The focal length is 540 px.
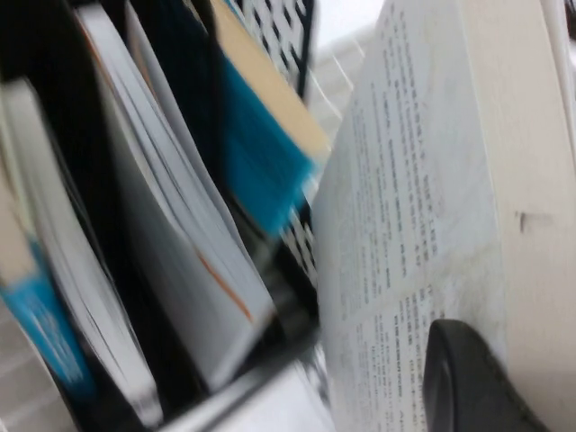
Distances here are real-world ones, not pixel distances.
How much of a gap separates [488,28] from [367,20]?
0.544 meters

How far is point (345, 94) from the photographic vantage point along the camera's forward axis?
2.375 ft

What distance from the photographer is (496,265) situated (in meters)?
0.096

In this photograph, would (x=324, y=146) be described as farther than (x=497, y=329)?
Yes

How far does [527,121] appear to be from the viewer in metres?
0.101

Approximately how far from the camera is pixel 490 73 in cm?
10.5

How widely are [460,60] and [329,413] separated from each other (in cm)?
42.8

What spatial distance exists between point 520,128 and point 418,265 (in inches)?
2.15

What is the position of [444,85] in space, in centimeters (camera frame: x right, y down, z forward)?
(3.6, -3.1, 12.2)

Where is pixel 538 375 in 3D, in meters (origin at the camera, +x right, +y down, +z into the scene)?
(0.042, 0.026, 0.092)

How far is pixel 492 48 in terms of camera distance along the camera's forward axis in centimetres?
10.7

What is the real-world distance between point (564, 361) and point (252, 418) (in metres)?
0.412

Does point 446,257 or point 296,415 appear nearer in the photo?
point 446,257

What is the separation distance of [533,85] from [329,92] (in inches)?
24.00

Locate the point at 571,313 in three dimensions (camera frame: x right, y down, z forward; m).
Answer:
(0.047, 0.015, 0.091)

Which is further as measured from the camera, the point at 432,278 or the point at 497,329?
the point at 432,278

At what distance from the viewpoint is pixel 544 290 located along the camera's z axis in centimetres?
9.2

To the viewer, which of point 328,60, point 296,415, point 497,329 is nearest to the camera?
point 497,329

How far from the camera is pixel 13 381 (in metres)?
0.492

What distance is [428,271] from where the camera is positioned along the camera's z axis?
13.6cm

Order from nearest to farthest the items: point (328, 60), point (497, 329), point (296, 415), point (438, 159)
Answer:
point (497, 329) → point (438, 159) → point (296, 415) → point (328, 60)

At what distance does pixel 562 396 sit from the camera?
9.5 cm
